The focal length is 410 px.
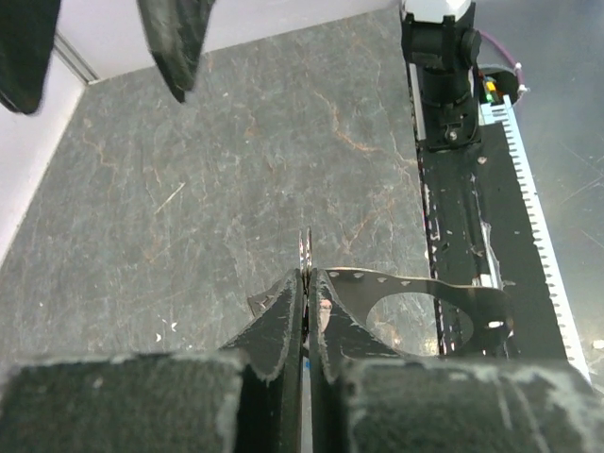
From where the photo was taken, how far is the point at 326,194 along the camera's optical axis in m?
0.571

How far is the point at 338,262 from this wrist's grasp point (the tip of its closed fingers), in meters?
0.366

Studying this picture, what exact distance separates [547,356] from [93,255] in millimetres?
630

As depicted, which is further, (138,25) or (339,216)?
(138,25)

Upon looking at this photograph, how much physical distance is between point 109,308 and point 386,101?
0.511m

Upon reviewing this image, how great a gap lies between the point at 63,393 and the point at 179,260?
58.1 cm

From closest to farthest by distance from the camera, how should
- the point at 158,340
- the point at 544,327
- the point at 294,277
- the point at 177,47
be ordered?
the point at 177,47 < the point at 294,277 < the point at 544,327 < the point at 158,340

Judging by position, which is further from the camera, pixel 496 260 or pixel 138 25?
pixel 138 25

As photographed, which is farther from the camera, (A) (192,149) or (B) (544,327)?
(A) (192,149)

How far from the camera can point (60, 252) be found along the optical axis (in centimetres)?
67.6

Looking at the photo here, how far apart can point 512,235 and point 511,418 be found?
48.2 cm

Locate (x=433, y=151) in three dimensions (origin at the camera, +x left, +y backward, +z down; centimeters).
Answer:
(-17.9, -55.1, -10.2)

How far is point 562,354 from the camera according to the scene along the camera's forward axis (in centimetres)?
38.2

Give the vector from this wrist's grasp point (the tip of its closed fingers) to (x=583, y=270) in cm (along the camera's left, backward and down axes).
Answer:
(-29.3, -26.6, 2.7)

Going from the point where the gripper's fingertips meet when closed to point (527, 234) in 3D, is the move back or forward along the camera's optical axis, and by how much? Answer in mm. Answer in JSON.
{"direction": "forward", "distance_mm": 303}

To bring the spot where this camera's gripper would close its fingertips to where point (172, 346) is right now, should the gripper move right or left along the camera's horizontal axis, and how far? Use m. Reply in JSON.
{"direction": "left", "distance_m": 0.167}

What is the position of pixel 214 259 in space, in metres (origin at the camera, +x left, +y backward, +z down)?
(0.121, -0.572, 0.045)

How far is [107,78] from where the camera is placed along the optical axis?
0.934m

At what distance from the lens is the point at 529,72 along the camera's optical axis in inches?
22.51

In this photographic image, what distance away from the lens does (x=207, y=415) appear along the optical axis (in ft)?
0.101

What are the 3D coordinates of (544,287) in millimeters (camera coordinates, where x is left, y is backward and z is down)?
(-254, -418, 64)

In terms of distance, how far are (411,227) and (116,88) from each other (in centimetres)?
72.9

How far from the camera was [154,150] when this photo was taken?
73.9 cm

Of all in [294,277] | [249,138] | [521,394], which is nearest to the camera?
[521,394]

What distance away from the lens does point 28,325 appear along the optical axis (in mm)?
614

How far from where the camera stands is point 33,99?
3.62 inches

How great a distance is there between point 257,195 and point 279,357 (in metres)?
0.539
